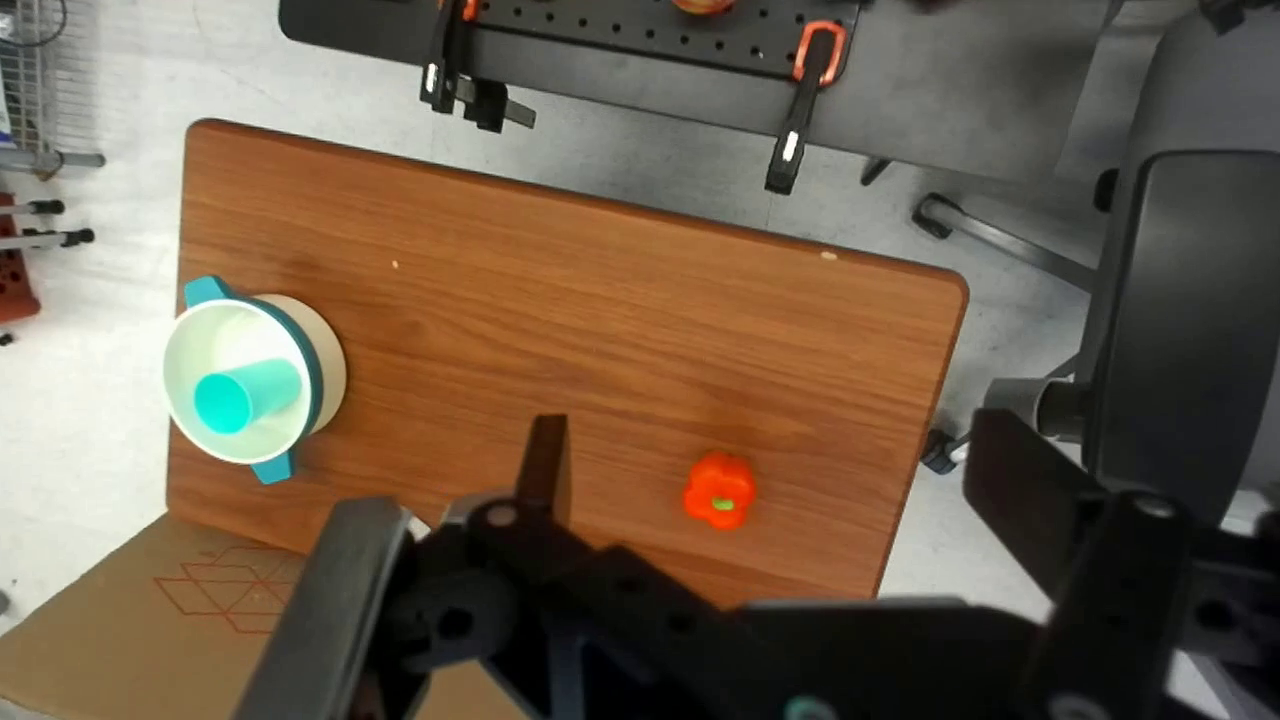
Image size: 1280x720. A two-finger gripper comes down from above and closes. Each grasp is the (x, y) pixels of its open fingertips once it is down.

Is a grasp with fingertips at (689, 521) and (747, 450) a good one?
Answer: Yes

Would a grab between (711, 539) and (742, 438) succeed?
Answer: Yes

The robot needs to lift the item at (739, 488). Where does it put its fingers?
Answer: [[675, 471], [764, 503]]

